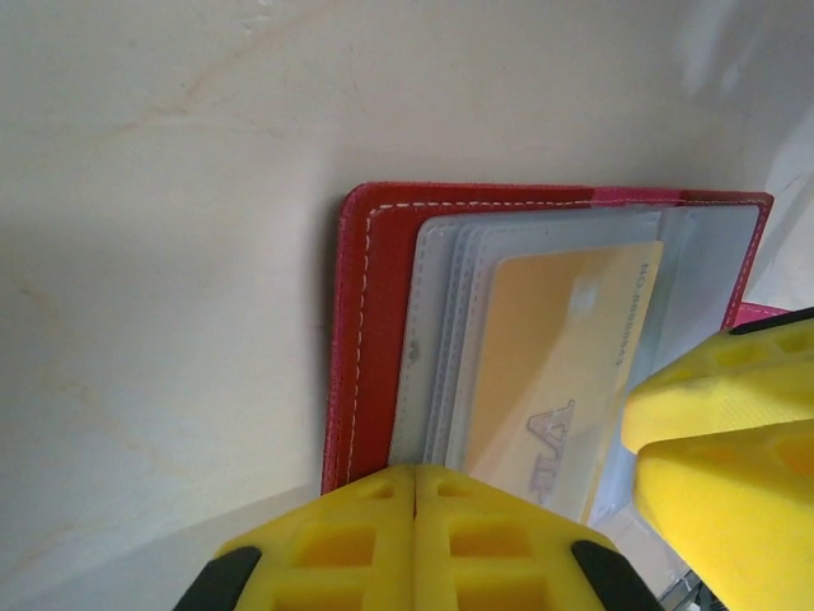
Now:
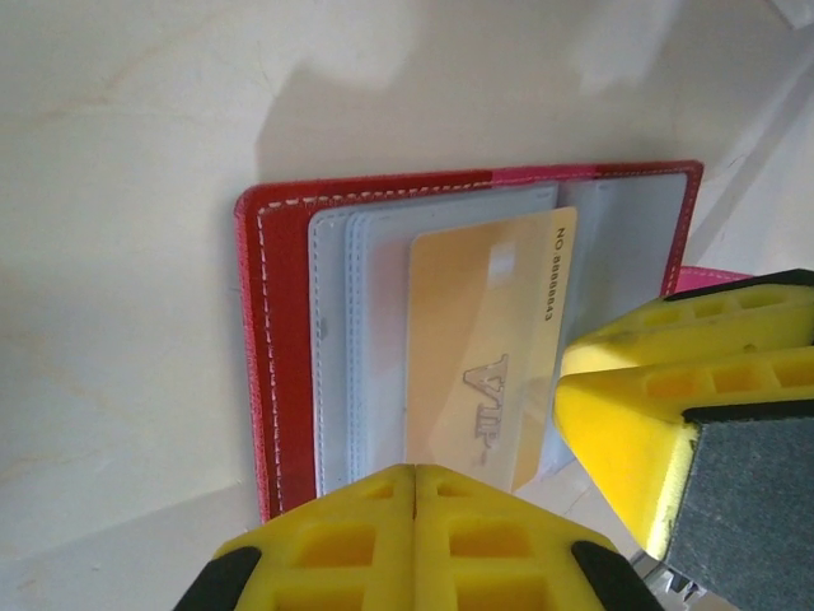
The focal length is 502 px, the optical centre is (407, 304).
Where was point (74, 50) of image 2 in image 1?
[151, 51]
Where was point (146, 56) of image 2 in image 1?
[229, 59]
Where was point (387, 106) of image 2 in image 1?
[475, 120]
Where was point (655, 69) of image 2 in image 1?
[733, 84]
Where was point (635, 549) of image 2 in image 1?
[673, 585]
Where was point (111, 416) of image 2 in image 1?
[166, 472]
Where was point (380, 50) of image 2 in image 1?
[473, 58]
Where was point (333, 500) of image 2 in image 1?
on the gripper
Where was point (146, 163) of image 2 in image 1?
[222, 183]
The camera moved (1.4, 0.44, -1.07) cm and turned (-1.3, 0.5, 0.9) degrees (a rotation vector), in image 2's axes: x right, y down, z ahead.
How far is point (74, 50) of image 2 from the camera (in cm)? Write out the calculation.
Match in image 1: (151, 51)
Lens distortion: small
Without the rotation = (151, 51) rotated by (1.3, -0.5, -0.9) degrees = (138, 40)
Parallax in x = 138 − 74 = 64 px
Pixels from centre = 138 − 407 = -269 px
Depth = (focal length × move right − pixels from centre × move ahead) ÷ parallax = (502 × 1.4 − (-269) × (-1.07)) ÷ 64 = (702.8 − 287.83) ÷ 64 = 414.97 ÷ 64 = 6.5 cm
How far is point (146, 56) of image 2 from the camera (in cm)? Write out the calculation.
Match in image 1: (229, 59)
Lens distortion: small
Without the rotation = (229, 59) rotated by (1.3, -0.5, -0.9) degrees = (218, 47)
Parallax in x = 218 − 146 = 72 px
Pixels from centre = 218 − 407 = -189 px
Depth = (focal length × move right − pixels from centre × move ahead) ÷ parallax = (502 × 1.4 − (-189) × (-1.07)) ÷ 72 = (702.8 − 202.23) ÷ 72 = 500.57 ÷ 72 = 7.0 cm
